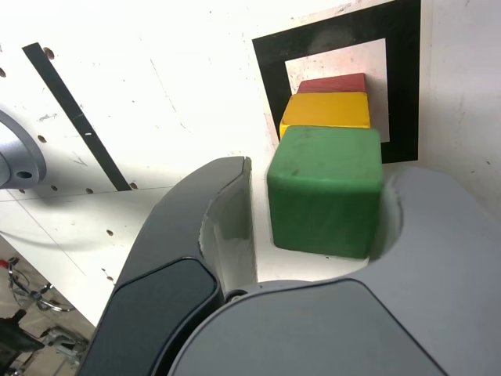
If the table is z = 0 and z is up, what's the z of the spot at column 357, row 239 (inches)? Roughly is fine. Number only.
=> 5
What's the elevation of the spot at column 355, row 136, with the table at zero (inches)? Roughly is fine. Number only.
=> 4
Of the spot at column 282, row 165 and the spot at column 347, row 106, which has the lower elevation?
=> spot at column 347, row 106
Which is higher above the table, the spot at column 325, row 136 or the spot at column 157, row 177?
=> spot at column 325, row 136
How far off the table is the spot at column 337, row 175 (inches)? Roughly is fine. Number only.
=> 5
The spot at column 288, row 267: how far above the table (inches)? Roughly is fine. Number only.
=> 0
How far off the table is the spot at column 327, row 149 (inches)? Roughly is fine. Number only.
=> 4
